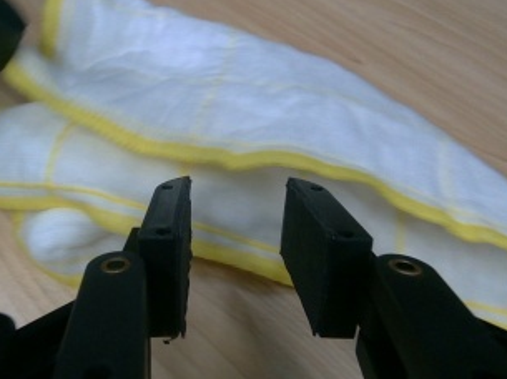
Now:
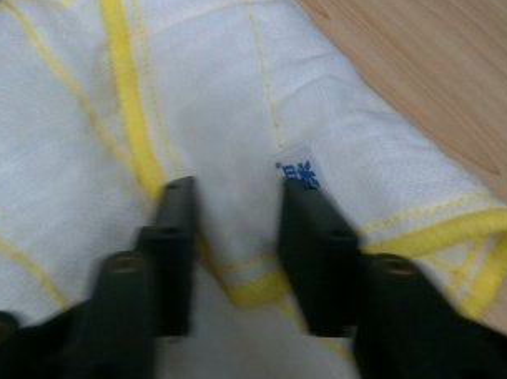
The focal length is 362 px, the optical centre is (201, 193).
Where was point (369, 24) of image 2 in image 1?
[397, 63]
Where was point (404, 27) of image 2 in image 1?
[427, 62]
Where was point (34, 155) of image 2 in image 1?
hidden
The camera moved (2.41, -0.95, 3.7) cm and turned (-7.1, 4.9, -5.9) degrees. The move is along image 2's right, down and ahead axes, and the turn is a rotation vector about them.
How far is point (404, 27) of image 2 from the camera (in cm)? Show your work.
In image 1: (427, 62)
Lens distortion: small
Corrected for the turn = (427, 62) rotated by (7.1, -4.9, 5.9) degrees = (410, 40)
Shift in y = 40 − 27 = 13 px
Pixels from centre = 40 − 193 = -153 px
Depth = (focal length × move down − pixels from centre × move ahead) ÷ shift = (362 × (-0.95) − (-153) × 3.7) ÷ 13 = (-343.9 − (-566.1)) ÷ 13 = 222.2 ÷ 13 = 17.1 cm
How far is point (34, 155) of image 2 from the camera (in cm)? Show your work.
In image 1: hidden, so can't triangulate
Estimated depth ≈ 8.3 cm
